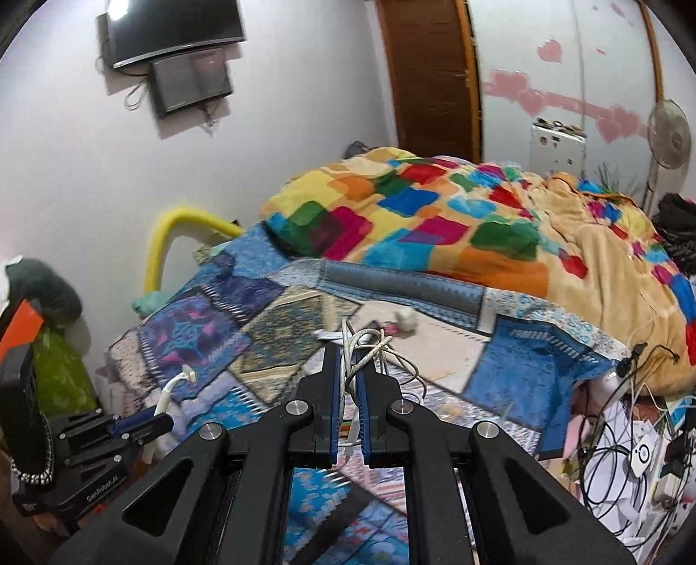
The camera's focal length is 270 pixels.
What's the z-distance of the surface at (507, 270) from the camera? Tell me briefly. The surface at (507, 270) appears at a camera distance of 0.439m.
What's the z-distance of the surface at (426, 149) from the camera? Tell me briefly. The surface at (426, 149) appears at a camera distance of 2.470m.
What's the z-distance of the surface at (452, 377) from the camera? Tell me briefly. The surface at (452, 377) appears at a camera distance of 0.346m.
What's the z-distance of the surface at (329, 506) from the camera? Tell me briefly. The surface at (329, 506) appears at a camera distance of 0.240m.
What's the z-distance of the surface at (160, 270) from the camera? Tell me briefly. The surface at (160, 270) appears at a camera distance of 1.041m.
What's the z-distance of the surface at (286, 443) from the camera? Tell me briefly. The surface at (286, 443) appears at a camera distance of 0.066m.
